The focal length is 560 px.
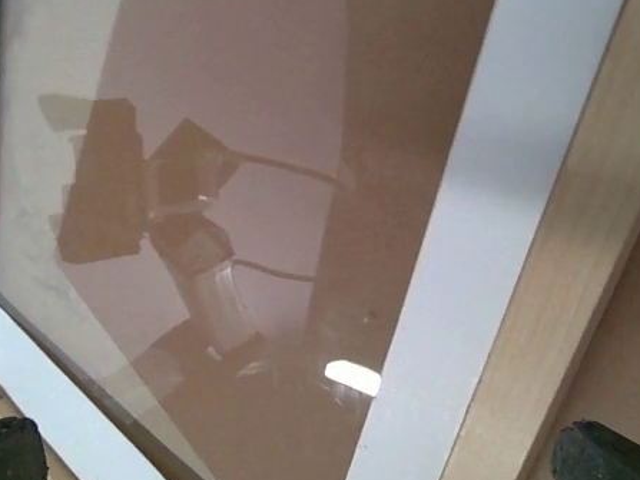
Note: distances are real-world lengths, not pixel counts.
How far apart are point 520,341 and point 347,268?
0.055m

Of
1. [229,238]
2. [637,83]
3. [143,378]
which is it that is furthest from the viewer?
[143,378]

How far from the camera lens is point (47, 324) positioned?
286 millimetres

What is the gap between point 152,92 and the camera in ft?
0.692

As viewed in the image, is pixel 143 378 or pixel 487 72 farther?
pixel 143 378

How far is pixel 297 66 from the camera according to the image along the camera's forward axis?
0.169m

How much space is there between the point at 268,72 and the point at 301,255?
58mm

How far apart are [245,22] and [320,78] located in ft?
0.118

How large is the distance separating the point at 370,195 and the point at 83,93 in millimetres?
152

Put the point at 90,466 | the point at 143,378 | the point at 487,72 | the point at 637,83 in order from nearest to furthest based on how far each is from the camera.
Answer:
the point at 637,83
the point at 487,72
the point at 143,378
the point at 90,466

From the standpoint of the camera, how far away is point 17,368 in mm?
307

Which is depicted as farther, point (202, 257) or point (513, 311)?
point (202, 257)

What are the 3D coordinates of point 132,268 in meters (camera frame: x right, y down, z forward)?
(-0.079, 0.012, 0.232)

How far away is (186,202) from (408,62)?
99mm

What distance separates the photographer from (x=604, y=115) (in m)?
0.116

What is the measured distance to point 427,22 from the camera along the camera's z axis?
14.2 centimetres

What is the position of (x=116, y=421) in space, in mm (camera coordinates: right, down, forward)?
(-95, 85, 254)

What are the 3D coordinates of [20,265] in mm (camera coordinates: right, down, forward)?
(-164, 14, 297)

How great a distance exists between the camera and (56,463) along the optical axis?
11.28 inches

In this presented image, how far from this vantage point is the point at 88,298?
25.7 centimetres

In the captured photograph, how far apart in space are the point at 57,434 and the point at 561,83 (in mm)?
286

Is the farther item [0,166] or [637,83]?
[0,166]

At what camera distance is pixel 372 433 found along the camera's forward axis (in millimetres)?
165
